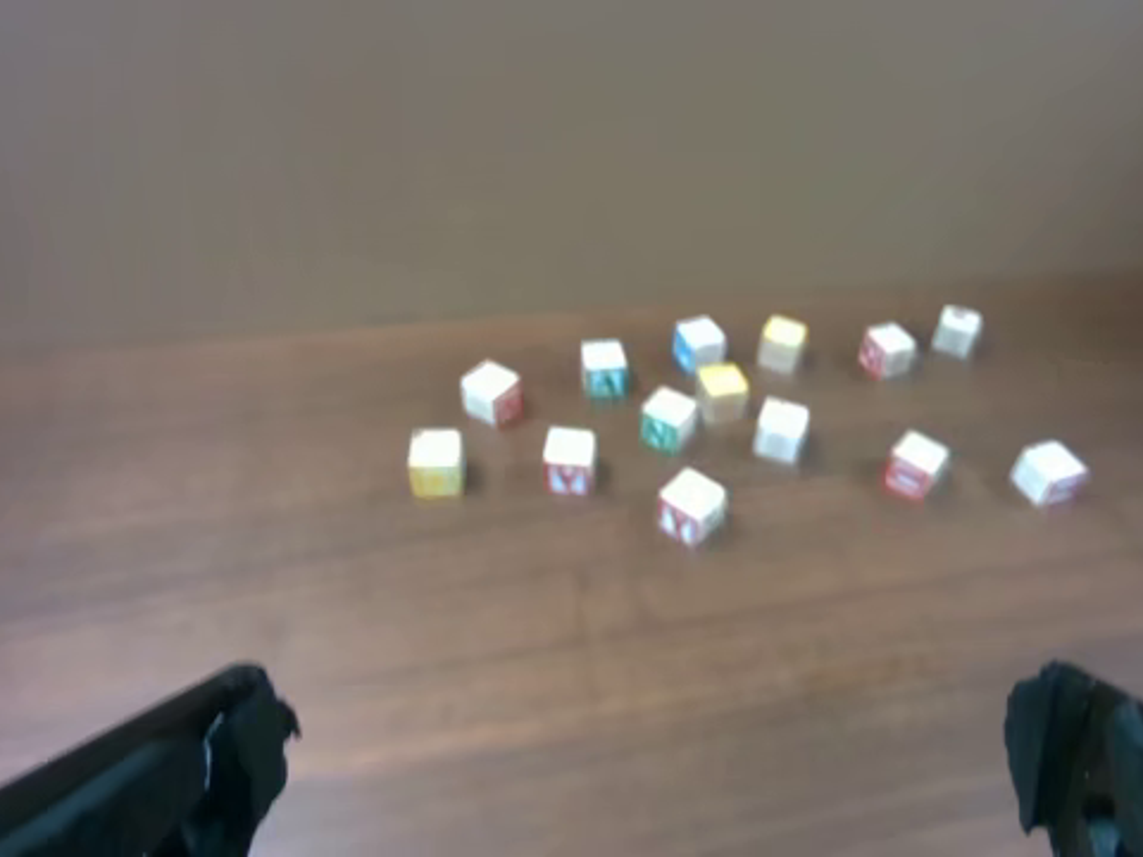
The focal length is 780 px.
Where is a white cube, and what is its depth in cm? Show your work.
Position in the image: (1051, 474)
Opposite edges: (1022, 451), (1072, 495)
Size in the image = sqrt((1072 - 1022)^2 + (495 - 451)^2) = 67 px
Physical size ≈ 4.4 cm
Depth = focal length * physical size / size in the image = 780 * 4.4 / 67 = 51.2 cm
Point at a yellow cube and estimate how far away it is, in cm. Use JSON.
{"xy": [722, 382], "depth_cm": 56.4}
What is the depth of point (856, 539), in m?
0.500
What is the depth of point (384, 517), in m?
0.489
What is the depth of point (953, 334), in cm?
64.5
